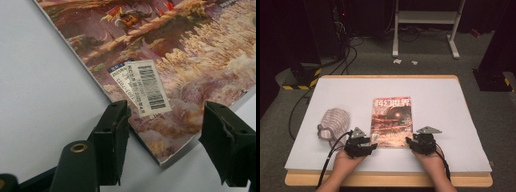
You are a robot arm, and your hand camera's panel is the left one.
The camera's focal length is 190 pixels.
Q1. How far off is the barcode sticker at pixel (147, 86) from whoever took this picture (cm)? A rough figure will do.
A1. 12

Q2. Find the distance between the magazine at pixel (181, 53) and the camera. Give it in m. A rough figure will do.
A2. 0.14

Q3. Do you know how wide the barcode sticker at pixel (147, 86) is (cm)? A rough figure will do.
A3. 2

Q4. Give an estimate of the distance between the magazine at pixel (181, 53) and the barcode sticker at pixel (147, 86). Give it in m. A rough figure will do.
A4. 0.04

